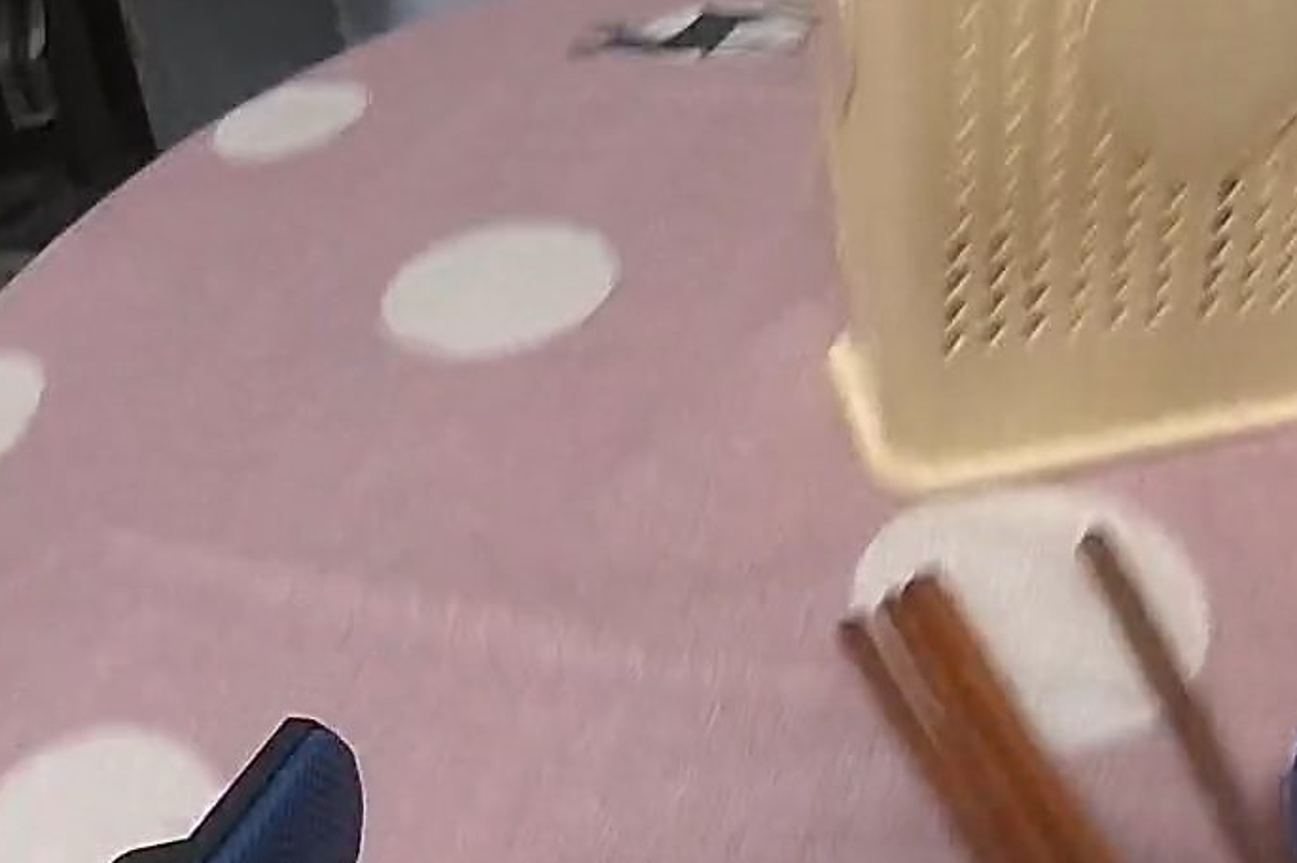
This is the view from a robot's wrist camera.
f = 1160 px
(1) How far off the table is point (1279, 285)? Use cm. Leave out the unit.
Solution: 4.2
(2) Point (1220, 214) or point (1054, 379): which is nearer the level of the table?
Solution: point (1054, 379)
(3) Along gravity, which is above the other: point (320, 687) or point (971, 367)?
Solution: point (971, 367)
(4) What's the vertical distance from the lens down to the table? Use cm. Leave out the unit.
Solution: 17.7
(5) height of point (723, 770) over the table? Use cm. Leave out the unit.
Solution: 0.0
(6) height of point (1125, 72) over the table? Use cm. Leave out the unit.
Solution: 9.7
